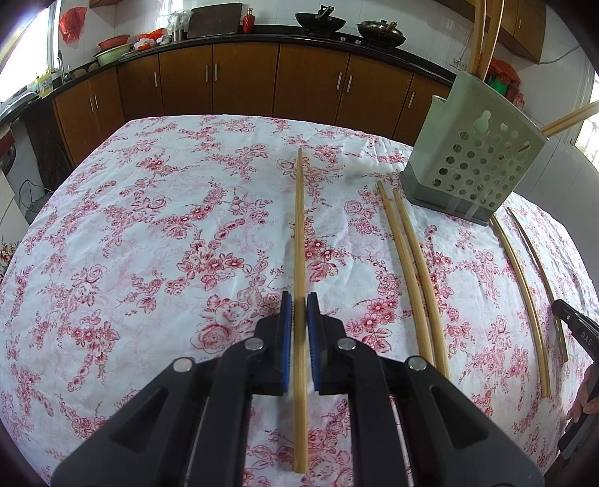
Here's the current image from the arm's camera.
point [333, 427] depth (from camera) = 0.087 m.
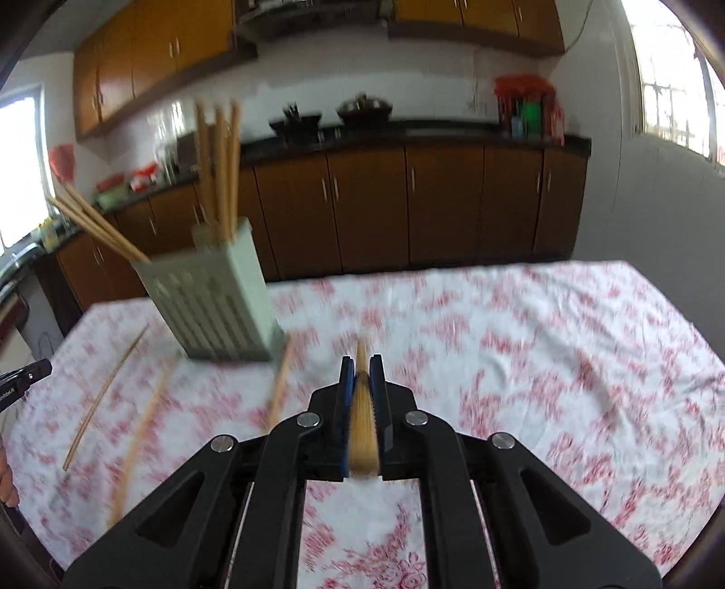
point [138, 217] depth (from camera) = 1.301 m.
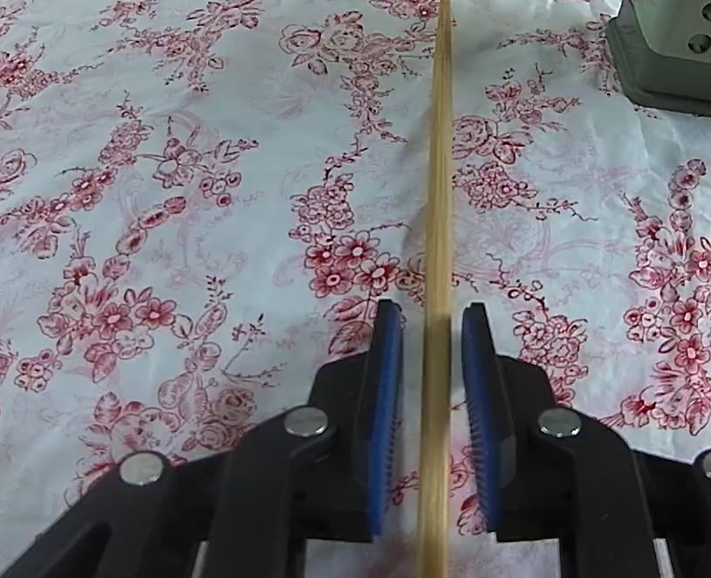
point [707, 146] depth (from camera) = 0.156 m.
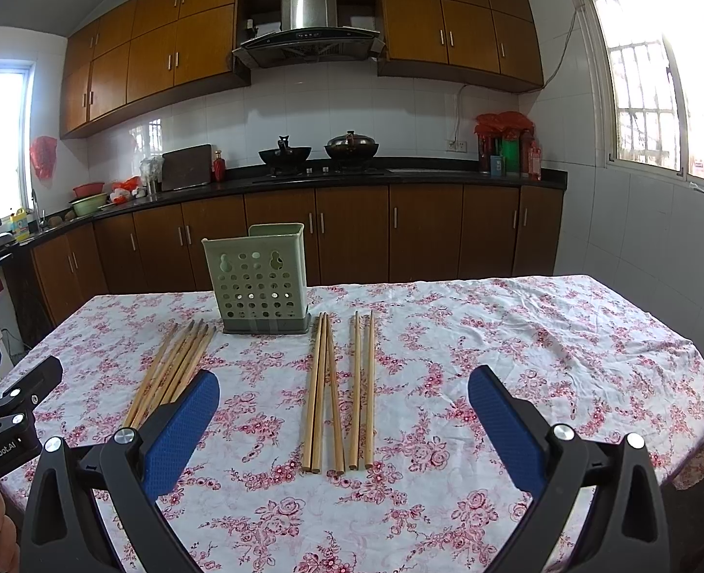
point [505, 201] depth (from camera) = 1.499 m.
